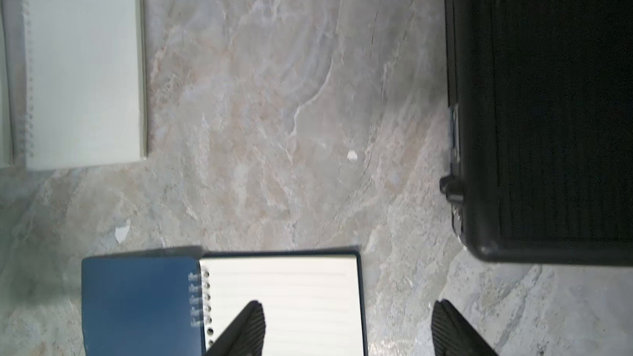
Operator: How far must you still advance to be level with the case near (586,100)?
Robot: Depth-wise, along the approach, the case near (586,100) lies in front of the fingers by 7.4 centimeters.
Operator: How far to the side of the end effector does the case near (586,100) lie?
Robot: The off-center distance of the case near (586,100) from the gripper centerline is 12.6 centimeters to the right.
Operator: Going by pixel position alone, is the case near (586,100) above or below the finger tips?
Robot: In the photo, the case near (586,100) is above the finger tips.
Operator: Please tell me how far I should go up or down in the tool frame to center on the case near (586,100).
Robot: In the end effector frame, the vertical misalignment between the approach axis and the case near (586,100) is 5.7 centimeters up.
